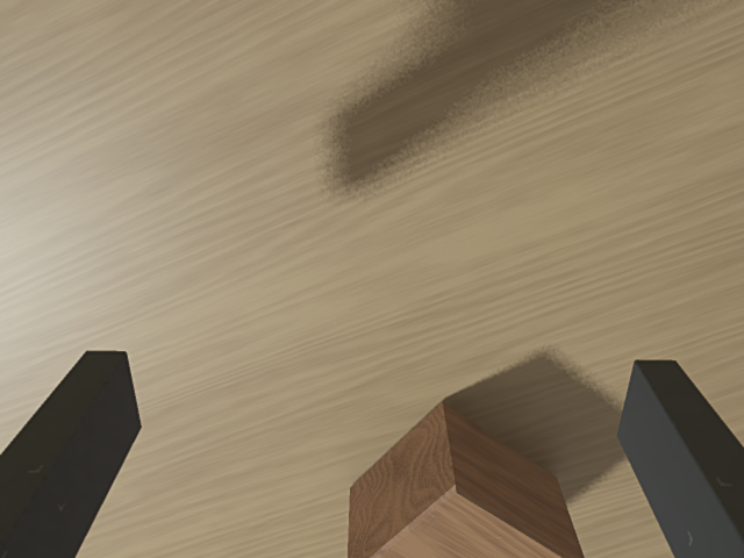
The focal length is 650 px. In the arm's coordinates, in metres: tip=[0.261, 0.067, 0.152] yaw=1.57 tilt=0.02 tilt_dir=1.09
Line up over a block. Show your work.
Block: pixel (458, 499)
Where the gripper would land: (376, 266)
Gap right in the picture ≈ 0.021 m
Gap up in the picture ≈ -0.048 m
Picture right, in the arm's axes = (cos(yaw), sin(yaw)) = (cos(1.57), sin(1.57)) = (0.001, 1.000)
Picture up, in the arm's axes = (-sin(yaw), cos(yaw)) = (-1.000, 0.001)
Move = gap right · picture right + gap up · picture up = 0.021 · (0.001, 1.000) + (-0.048) · (-1.000, 0.001) = (0.048, 0.021) m
New position = tip + move = (0.261, 0.067) + (0.048, 0.021) = (0.309, 0.088) m
Length of the move = √(0.048² + 0.021²) = 0.052 m
Already lined up (within 0.02 m)? 0.052 ≥ 0.02, so no
